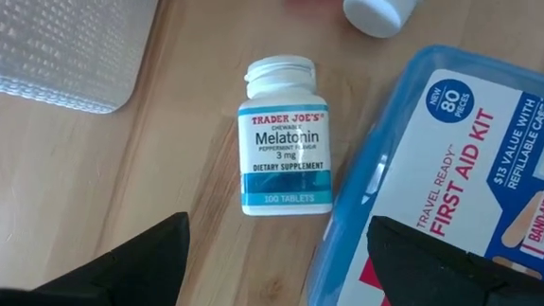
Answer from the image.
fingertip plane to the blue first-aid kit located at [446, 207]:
3.3cm
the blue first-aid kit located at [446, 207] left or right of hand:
right
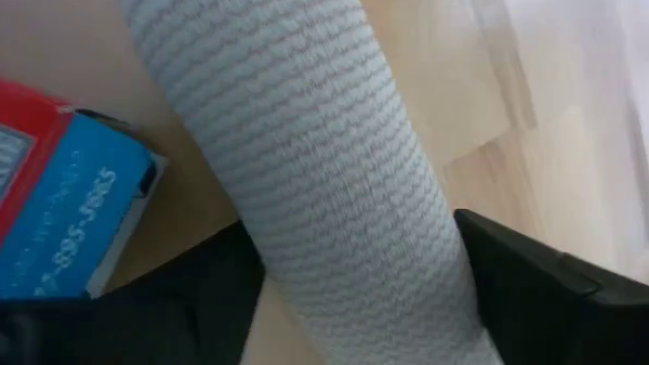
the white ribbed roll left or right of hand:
left
